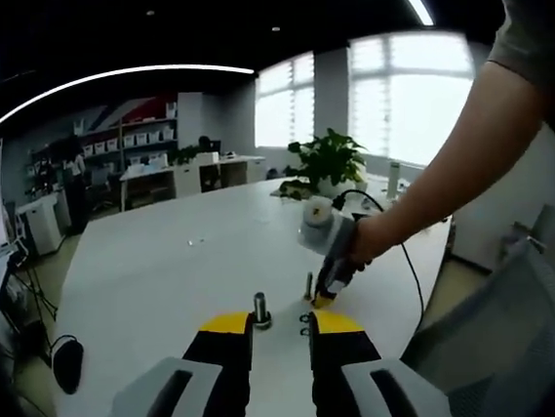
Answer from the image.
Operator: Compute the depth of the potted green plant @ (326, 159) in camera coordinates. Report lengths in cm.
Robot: Somewhere near 100.5 centimeters.
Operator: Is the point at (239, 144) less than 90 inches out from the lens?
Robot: no
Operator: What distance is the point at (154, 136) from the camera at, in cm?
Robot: 425.9 centimeters from the camera.
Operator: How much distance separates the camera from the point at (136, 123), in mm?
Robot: The point at (136, 123) sits about 3848 millimeters away.
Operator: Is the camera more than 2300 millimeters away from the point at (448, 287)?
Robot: no
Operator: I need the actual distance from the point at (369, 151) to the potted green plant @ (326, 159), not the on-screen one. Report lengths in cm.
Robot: It comes to 180.4 centimeters.
